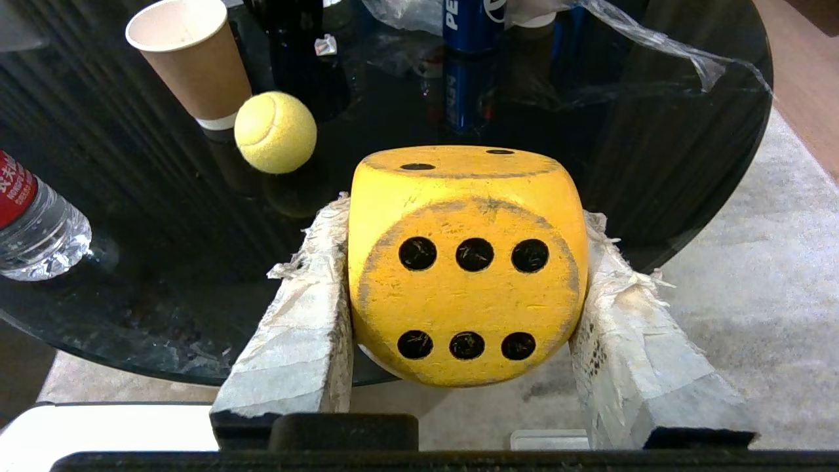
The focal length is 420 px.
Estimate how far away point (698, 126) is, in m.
0.380
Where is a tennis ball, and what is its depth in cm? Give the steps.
Position in the image: (275, 128)
Endpoints: (234, 133), (316, 133)
Span in the image = 316 - 234 = 82 px
Actual span ~ 6.4 cm
Depth = focal length * actual span / span in the image = 420 * 6.4 / 82 = 32.8 cm
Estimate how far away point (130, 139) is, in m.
0.409
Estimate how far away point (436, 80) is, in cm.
43.1
